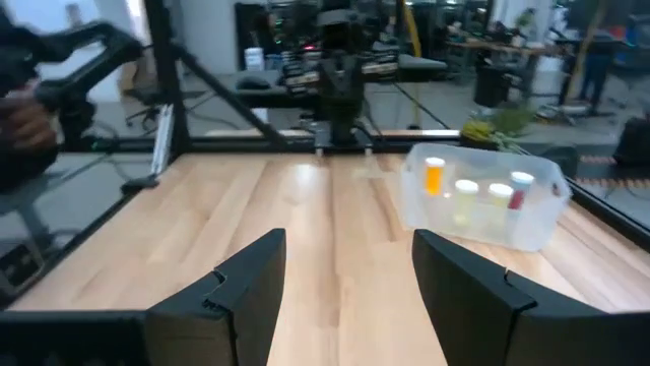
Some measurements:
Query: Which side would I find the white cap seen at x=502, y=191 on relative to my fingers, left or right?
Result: right
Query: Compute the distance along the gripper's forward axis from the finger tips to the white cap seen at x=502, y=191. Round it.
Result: approximately 29 cm
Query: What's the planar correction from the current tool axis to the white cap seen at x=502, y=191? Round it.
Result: right: 22 cm; down: 10 cm
